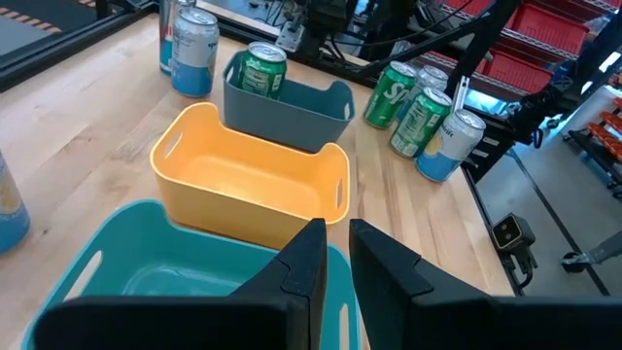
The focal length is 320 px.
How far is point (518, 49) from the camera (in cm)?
280.7
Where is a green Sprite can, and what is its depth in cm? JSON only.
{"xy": [264, 58], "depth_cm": 42.7}
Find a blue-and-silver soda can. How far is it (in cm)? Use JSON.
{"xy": [454, 141], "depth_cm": 51.7}
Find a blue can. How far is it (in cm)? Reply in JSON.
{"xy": [14, 214], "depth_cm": 26.2}
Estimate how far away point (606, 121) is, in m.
3.128
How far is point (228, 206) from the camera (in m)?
0.306
